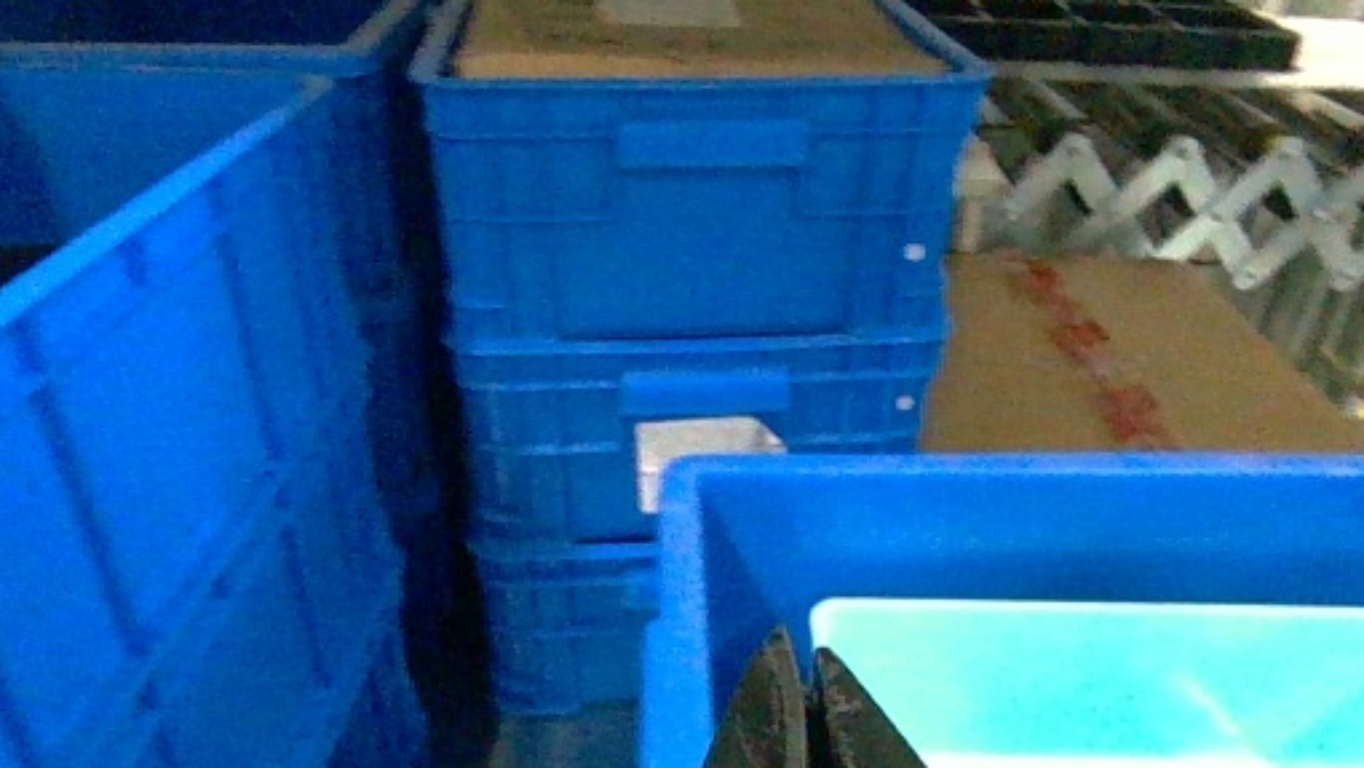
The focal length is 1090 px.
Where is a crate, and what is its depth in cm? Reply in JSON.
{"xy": [715, 204], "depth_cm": 61.9}
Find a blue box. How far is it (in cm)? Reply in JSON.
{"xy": [568, 606], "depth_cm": 76.3}
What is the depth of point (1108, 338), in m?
0.97
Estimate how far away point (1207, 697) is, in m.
0.55
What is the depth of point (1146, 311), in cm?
102.3
